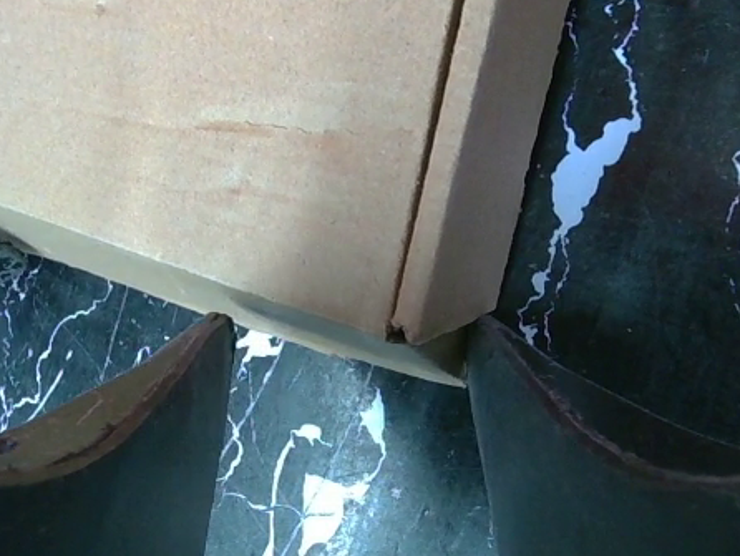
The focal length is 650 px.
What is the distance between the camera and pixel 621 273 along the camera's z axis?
0.475ft

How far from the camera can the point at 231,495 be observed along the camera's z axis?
188mm

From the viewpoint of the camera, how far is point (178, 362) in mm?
112

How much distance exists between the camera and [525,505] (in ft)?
0.339

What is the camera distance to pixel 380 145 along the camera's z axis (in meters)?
0.114

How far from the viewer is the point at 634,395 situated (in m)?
0.143

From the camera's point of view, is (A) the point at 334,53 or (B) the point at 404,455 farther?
(B) the point at 404,455

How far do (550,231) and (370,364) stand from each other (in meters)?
0.057

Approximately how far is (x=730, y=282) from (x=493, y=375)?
0.055 meters

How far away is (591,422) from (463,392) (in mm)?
74

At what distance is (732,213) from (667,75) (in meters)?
0.033

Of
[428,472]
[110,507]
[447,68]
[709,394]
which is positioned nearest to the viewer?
[110,507]

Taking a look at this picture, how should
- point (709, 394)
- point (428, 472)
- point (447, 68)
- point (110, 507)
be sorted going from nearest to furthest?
point (110, 507) → point (447, 68) → point (709, 394) → point (428, 472)

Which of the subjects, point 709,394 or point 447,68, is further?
point 709,394

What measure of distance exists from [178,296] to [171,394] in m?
0.082

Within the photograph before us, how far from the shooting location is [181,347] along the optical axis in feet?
0.397

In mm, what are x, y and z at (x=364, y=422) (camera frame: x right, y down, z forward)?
(-2, 37, 171)

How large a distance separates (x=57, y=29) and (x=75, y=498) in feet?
0.421

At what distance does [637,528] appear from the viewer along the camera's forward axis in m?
0.063

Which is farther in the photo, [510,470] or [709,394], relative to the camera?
[709,394]

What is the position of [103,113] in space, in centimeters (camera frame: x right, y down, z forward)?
(-6.1, -3.7, 14.5)

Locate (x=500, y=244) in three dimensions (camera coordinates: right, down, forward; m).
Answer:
(0.029, -0.007, 0.146)

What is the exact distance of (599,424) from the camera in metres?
0.086
